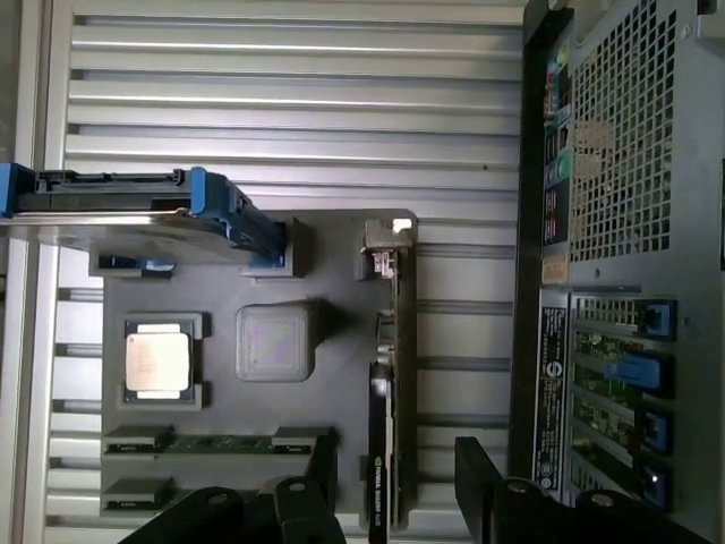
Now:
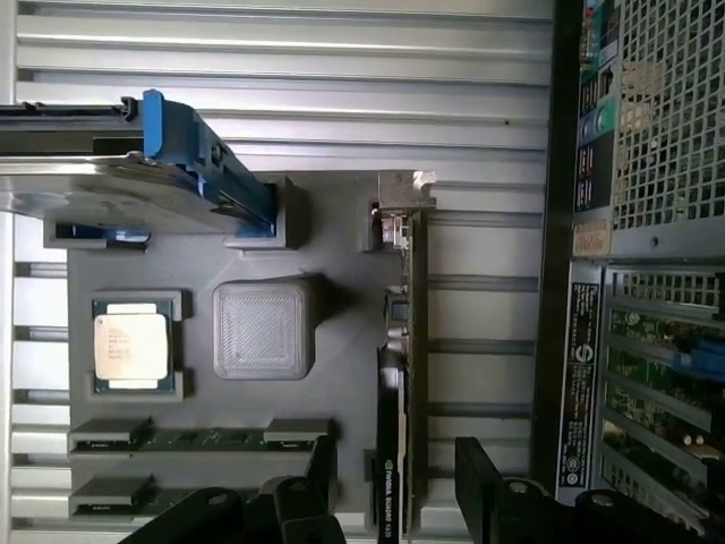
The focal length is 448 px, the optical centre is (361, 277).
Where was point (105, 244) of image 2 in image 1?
[140, 273]
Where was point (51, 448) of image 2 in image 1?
[83, 452]
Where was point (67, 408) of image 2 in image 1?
[99, 416]
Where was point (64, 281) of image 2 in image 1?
[100, 304]
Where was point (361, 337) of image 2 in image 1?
[358, 354]
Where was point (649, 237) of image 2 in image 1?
[594, 268]
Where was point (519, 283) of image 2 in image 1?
[497, 307]
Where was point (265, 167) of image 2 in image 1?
[276, 205]
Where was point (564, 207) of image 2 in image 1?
[534, 241]
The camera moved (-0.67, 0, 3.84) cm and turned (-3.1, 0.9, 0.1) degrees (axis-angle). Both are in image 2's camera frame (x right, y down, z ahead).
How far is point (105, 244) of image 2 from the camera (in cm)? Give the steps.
Same point in image 1: (140, 273)
Lens distortion: small
Without the rotation = (140, 273) rotated by (3.1, -0.9, -0.1) degrees = (131, 249)
Shift in x = 131 − 105 = 26 px
Pixels from centre = 131 − 361 = -230 px
Depth = (focal length × move right − pixels from centre × move ahead) / shift = (448 × (-0.67) − (-230) × 3.84) / 26 = (-300.16 − (-883.2)) / 26 = 583.04 / 26 = 22.4 cm
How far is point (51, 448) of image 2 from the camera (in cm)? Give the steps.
Same point in image 1: (83, 452)
Lens distortion: small
Without the rotation = (83, 452) rotated by (3.1, -0.9, -0.1) degrees = (79, 427)
Shift in x = 79 − 51 = 28 px
Pixels from centre = 79 − 361 = -282 px
Depth = (focal length × move right − pixels from centre × move ahead) / shift = (448 × (-0.67) − (-282) × 3.84) / 28 = (-300.16 − (-1082.88)) / 28 = 782.72 / 28 = 28.0 cm
